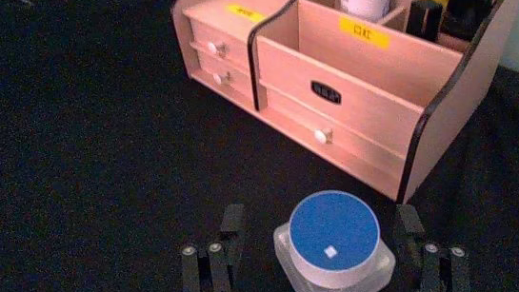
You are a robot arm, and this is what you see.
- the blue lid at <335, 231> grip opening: 5.2 centimeters
